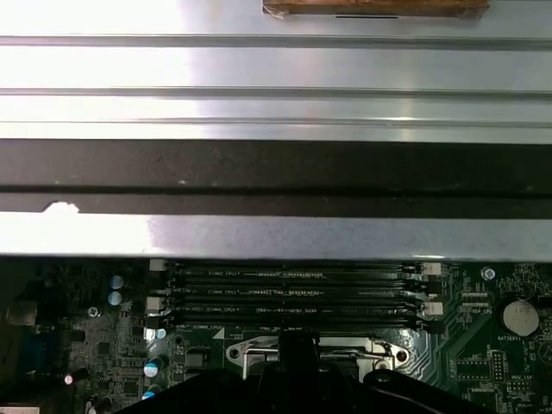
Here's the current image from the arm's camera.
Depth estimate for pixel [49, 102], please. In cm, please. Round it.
Close to 23 cm.

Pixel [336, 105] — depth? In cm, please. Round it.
The depth is 23 cm.

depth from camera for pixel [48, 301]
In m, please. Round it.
Pixel [48, 301] sits about 0.19 m away.

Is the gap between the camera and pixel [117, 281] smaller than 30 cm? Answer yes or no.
yes

